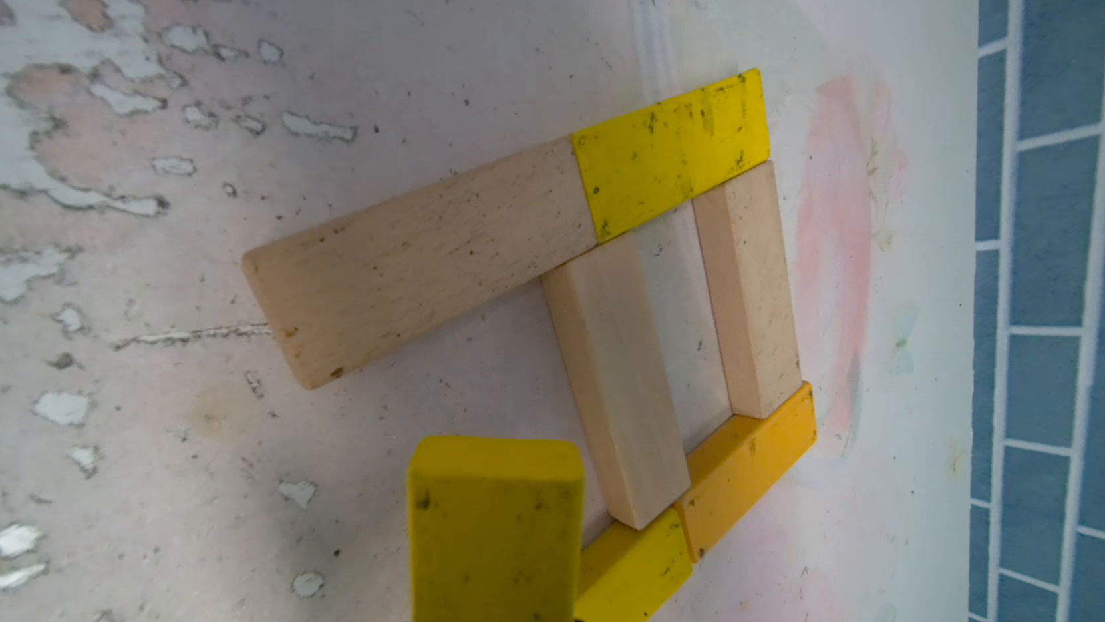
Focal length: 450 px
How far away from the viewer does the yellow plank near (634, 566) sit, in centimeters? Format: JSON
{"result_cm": 15.5}
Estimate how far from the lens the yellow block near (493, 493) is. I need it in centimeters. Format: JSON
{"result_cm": 7.3}
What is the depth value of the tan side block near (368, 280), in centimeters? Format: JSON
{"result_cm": 10.1}
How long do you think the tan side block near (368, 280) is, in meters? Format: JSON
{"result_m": 0.088}
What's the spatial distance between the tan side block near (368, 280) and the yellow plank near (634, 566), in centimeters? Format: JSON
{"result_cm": 12.5}
